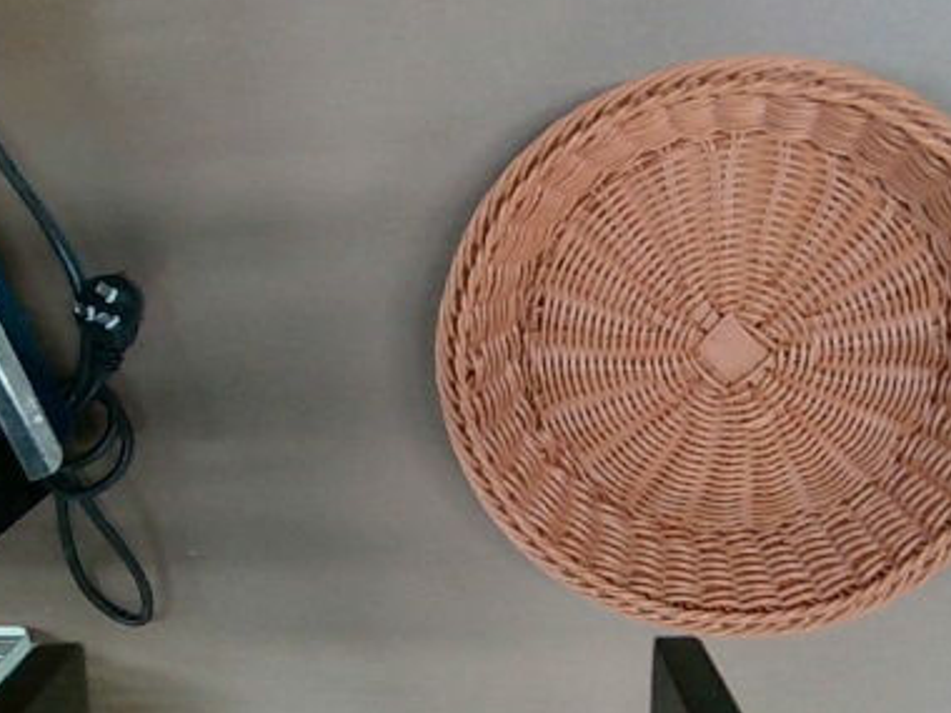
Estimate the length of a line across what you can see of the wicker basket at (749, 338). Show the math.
Actual span ≈ 28.6 cm
Opposite edges: (749, 61), (749, 631)
Span in pixels = 631 - 61 = 570 px
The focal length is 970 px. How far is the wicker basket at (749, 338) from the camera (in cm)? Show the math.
Depth = focal length * actual span / span in pixels = 970 * 28.6 / 570 = 48.7 cm
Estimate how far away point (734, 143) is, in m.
0.473
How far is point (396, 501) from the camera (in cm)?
57.4
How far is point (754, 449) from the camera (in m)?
0.520
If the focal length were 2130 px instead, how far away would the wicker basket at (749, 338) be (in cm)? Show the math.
Depth = focal length * actual span / span in pixels = 2130 * 28.6 / 570 = 106.9 cm
